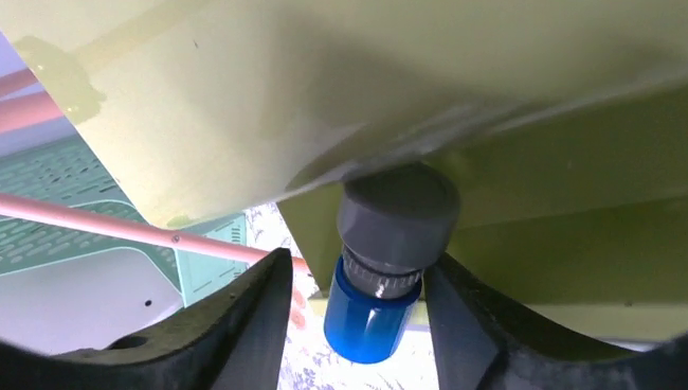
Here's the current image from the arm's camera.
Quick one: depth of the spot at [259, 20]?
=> 8.1 cm or so.
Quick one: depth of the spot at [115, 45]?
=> 11.7 cm or so.
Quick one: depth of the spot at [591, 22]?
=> 5.0 cm or so.
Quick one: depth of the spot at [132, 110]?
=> 13.5 cm or so.
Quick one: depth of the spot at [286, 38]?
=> 8.0 cm or so.
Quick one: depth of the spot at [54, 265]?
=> 59.5 cm or so.
